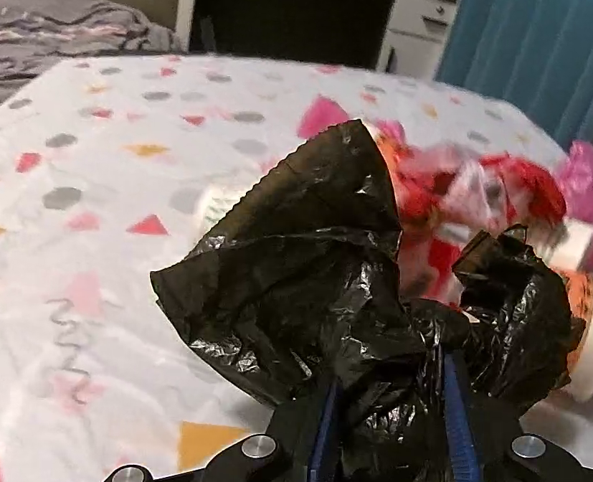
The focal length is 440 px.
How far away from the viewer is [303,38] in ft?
4.975

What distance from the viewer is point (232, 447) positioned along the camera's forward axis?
0.079 metres

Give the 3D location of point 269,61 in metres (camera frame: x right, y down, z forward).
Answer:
(-0.052, -0.277, 0.640)

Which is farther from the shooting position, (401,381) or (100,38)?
(100,38)

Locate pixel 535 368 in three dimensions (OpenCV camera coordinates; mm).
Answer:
(74, 41, 118)

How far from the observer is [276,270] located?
125 millimetres

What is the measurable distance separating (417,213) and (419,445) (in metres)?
0.132

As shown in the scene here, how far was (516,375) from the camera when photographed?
0.116 metres

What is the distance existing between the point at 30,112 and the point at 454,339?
1.626 feet

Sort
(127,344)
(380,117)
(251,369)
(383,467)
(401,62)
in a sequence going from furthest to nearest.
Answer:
(401,62) → (380,117) → (127,344) → (251,369) → (383,467)

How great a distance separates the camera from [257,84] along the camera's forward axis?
1.793ft

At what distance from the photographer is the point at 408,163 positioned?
0.267 m

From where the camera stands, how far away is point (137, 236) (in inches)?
10.80

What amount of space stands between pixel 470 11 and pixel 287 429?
1.430 meters

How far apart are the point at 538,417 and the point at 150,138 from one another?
1.249ft

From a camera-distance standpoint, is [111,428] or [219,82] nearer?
[111,428]

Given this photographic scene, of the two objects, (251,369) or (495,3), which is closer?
(251,369)

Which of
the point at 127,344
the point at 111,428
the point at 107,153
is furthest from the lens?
the point at 107,153

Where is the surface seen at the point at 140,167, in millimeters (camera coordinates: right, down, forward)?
(-131, -60, 342)

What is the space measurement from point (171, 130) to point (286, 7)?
1309 millimetres

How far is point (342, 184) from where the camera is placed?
0.409ft

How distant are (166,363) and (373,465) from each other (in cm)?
13.1

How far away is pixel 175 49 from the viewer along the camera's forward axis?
1319mm
